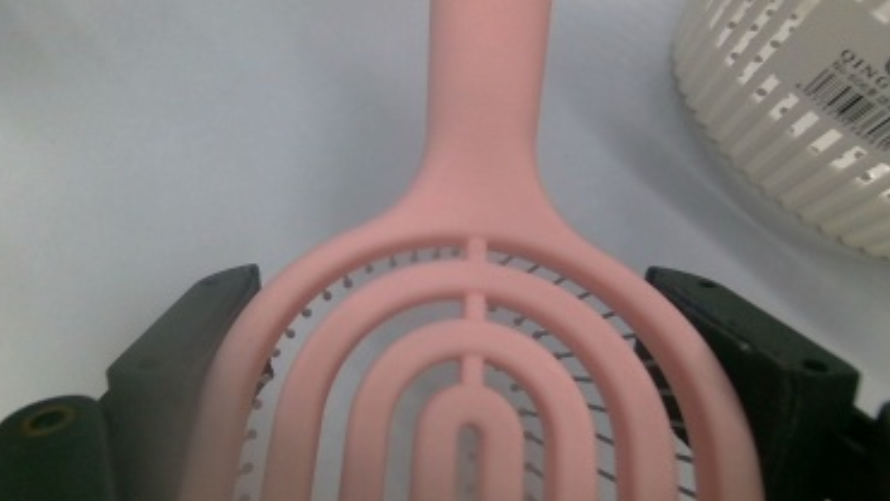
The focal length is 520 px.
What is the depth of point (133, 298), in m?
0.180
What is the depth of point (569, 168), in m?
0.197
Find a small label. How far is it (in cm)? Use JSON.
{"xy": [843, 61], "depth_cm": 13.9}
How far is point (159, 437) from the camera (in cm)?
6.6
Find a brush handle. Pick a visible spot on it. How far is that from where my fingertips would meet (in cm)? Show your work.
Where the fingertips would meet: pixel (443, 293), depth ≈ 11.2 cm
Brush handle: pixel (490, 8), depth ≈ 7.8 cm
Forward = object depth - fingertip depth = 7.8 - 11.2 = -3.4 cm
Right of the fingertips ≈ 0.4 cm
Down from the fingertips ≈ -4.5 cm
Straight-line distance = √(forward² + right² + down²) = √((-3.4)² + 0.4² + (-4.5)²) = 5.7 cm
